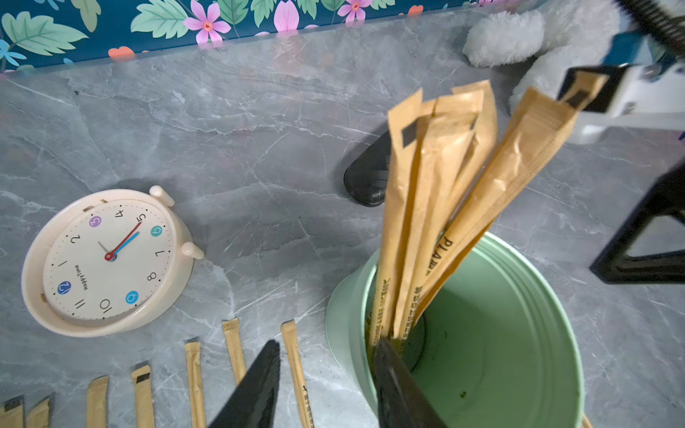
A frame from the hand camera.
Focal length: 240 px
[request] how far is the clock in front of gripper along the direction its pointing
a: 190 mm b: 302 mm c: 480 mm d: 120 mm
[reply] d
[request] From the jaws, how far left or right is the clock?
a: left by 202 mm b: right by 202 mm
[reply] a
